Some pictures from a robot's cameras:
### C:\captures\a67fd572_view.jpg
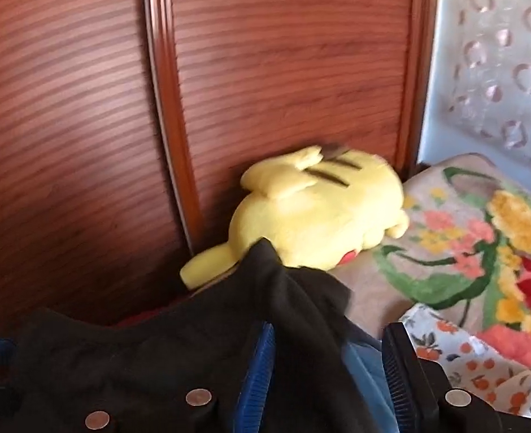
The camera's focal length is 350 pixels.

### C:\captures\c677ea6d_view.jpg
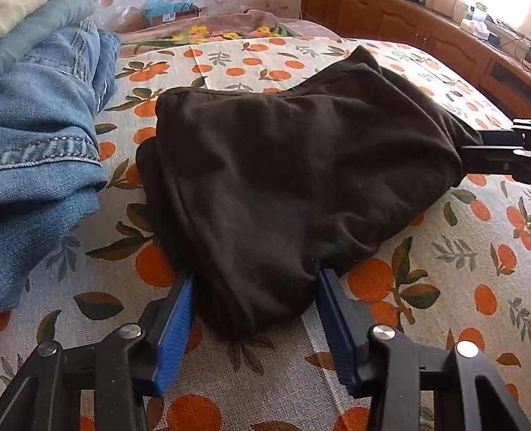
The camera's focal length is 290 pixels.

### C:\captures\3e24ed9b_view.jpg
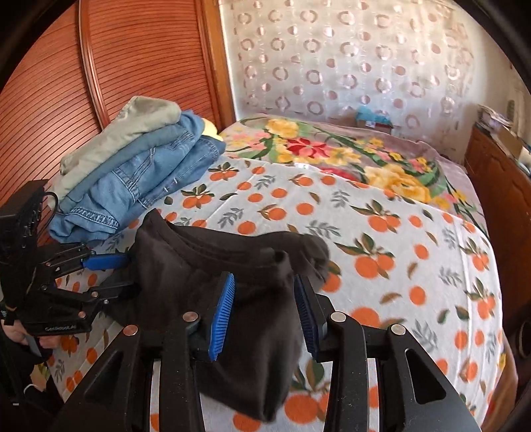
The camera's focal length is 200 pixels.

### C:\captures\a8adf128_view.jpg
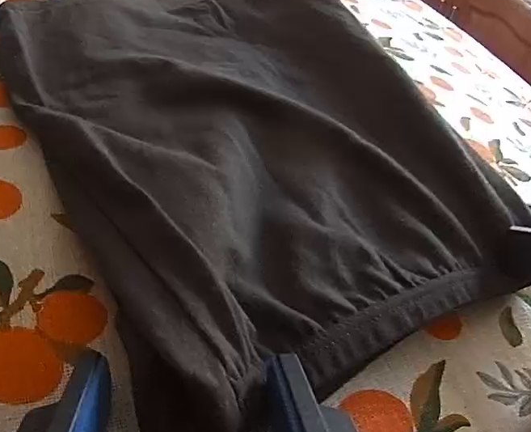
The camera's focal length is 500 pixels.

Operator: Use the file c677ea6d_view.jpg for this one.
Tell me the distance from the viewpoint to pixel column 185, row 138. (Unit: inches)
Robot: 5.4 in
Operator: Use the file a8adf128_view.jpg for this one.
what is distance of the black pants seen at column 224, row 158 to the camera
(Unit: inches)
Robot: 6.8 in
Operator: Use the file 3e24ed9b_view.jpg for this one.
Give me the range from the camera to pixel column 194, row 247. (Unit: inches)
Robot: 7.3 in
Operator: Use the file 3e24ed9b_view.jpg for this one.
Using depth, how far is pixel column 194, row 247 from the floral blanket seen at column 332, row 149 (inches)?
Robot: 35.3 in
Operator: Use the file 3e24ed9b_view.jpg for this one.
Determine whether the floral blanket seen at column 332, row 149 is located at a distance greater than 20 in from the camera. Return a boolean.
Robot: True
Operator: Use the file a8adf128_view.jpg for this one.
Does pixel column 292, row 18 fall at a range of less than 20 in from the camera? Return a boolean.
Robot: True
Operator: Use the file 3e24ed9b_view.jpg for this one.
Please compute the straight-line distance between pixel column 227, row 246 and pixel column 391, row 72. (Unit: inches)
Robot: 76.0 in
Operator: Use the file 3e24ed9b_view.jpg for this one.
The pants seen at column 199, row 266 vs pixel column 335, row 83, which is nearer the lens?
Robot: The pants seen at column 199, row 266
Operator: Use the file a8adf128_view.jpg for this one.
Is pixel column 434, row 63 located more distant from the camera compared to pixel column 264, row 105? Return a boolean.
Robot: True
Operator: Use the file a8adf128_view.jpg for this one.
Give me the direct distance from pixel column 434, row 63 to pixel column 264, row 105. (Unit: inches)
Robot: 9.7 in
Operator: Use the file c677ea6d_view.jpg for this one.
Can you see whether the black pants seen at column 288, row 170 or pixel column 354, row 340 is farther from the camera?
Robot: The black pants seen at column 288, row 170
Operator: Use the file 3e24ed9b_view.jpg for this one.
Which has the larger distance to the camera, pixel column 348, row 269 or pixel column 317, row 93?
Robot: Pixel column 317, row 93
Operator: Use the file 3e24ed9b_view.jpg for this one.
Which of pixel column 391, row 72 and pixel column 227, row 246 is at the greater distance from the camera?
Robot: Pixel column 391, row 72
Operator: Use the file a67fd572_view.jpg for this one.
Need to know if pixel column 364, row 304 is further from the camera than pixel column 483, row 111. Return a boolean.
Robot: False
